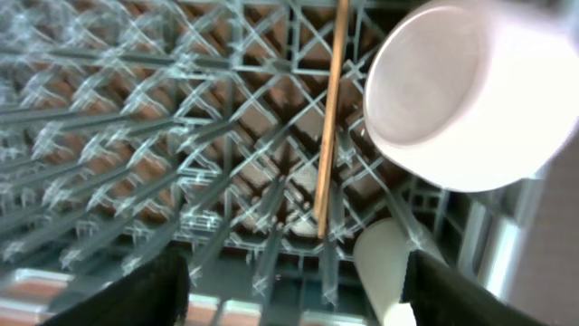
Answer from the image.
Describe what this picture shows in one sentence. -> A blurry view from above of a metal wire dish rack holding a thin wooden stick and some smooth white dishware, with dark gripper fingertips at the bottom edge.
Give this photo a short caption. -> Wooden stick and white dishes in a wire rack
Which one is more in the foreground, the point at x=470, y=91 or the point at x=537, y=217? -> point at x=470, y=91
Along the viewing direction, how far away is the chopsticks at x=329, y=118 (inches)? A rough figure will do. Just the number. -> 9
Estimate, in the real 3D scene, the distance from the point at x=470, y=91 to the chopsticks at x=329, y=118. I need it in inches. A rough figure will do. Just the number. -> 4
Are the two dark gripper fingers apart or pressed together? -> Apart
